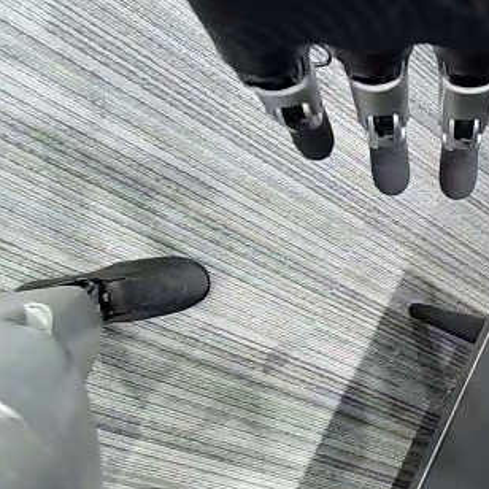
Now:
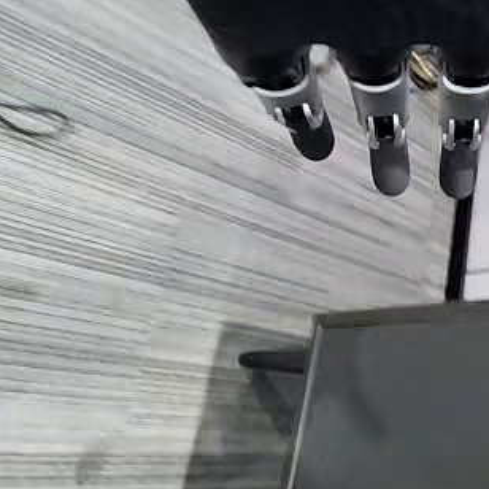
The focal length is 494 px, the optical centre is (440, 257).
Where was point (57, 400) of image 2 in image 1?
[266, 297]
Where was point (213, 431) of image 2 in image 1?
[373, 365]
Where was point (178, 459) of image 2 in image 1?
[340, 380]
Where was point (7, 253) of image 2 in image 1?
[260, 161]
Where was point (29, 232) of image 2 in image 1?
[279, 148]
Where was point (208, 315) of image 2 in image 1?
[395, 260]
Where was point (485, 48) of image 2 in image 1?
on the gripper
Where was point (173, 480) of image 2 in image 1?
[332, 396]
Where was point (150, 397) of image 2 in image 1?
[333, 318]
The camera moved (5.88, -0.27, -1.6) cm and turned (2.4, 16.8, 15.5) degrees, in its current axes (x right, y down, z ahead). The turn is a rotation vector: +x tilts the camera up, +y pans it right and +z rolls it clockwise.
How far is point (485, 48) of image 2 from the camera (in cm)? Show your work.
Same point in image 1: it moves with the camera, so can't triangulate
Estimated depth ≈ 9.0 cm
